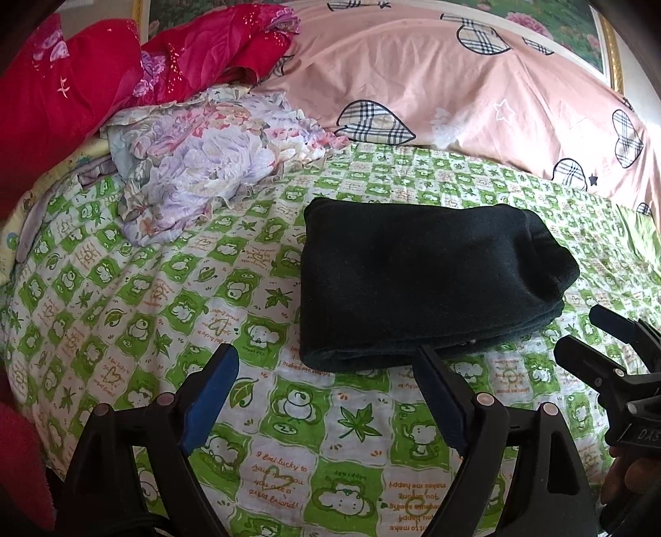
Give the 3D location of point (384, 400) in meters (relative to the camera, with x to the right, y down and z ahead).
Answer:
(0.039, 0.079, 0.148)

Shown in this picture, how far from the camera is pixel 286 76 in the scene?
0.447 metres

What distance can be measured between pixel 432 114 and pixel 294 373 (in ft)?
1.843

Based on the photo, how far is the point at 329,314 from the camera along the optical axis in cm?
14.8

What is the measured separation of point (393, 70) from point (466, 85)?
0.163 meters

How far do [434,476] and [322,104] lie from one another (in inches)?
25.92

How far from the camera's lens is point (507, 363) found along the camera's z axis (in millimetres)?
162

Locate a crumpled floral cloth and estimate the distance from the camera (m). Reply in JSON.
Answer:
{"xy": [198, 165], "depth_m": 0.315}

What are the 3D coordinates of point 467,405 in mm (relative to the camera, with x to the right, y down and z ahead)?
(47, 42, 67)

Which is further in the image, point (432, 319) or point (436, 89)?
point (436, 89)

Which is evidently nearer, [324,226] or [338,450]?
[338,450]

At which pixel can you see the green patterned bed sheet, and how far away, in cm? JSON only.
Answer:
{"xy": [165, 314], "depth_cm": 19.5}

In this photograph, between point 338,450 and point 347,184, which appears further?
point 347,184

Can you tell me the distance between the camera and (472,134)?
415 millimetres

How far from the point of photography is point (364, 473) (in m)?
0.111

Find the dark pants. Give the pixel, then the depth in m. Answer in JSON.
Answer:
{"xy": [417, 281], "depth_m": 0.163}

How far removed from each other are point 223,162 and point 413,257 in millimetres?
318

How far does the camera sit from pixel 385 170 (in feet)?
1.432

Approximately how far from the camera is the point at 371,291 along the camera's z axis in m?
0.160

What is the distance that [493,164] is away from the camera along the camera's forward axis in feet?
1.410
